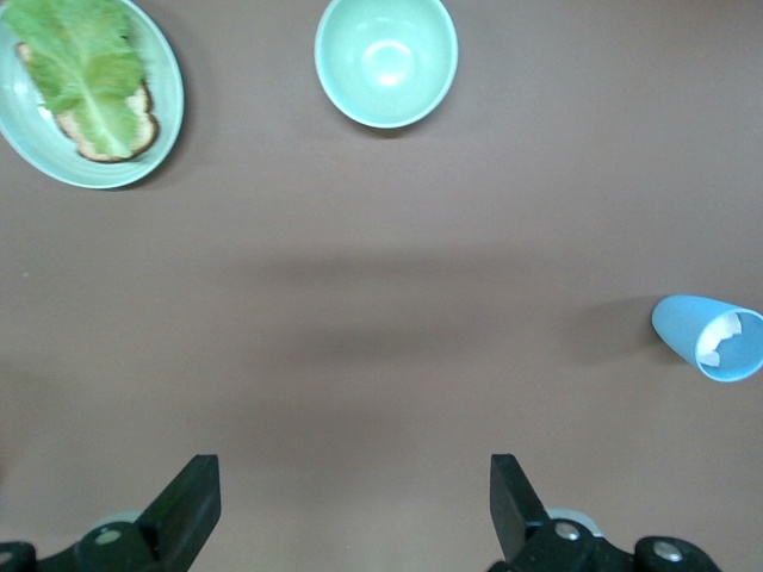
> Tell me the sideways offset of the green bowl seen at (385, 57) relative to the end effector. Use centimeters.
Right: 1 centimeter.
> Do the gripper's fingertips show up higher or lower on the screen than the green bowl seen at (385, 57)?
In the photo, the gripper's fingertips appear lower than the green bowl seen at (385, 57).
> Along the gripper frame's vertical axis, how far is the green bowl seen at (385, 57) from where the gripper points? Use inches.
The gripper should go 11 inches up.
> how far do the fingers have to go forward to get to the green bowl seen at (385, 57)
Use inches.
13 inches.
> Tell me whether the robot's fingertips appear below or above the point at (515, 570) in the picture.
In the picture, the robot's fingertips are above the point at (515, 570).
